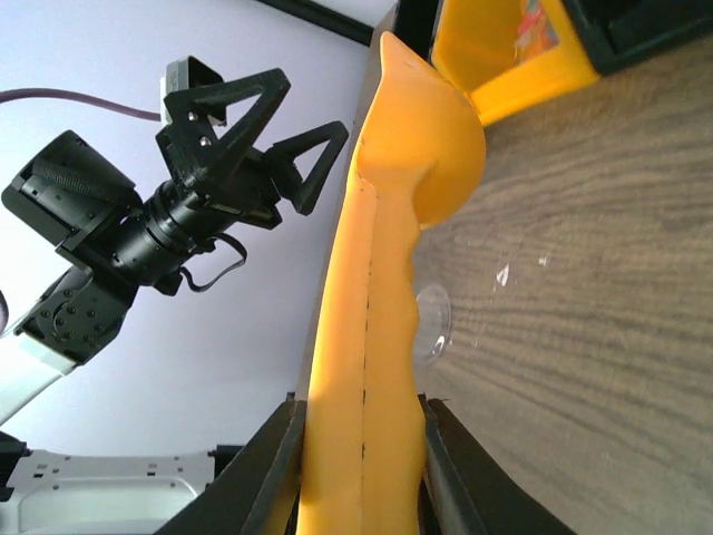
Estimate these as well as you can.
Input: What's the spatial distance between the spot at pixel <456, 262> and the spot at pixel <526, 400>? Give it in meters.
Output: 0.147 m
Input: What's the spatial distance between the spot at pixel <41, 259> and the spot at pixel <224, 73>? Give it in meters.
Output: 0.449 m
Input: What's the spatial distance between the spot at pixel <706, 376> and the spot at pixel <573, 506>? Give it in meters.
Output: 0.103 m
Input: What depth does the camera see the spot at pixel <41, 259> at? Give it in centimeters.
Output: 70.5 cm
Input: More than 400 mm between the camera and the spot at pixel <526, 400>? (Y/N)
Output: N
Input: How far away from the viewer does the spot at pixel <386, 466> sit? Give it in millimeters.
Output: 80 mm
